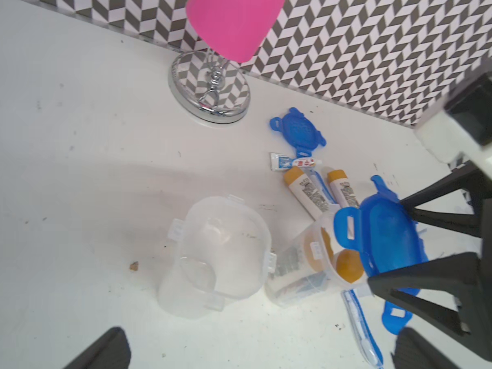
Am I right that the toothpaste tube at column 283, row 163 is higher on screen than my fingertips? yes
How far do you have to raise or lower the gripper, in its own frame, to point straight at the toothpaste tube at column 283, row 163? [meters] 0.107 down
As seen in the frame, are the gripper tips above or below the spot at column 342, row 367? above
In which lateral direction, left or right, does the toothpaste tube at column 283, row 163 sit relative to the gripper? right
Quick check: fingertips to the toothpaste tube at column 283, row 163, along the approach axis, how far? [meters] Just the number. 0.386
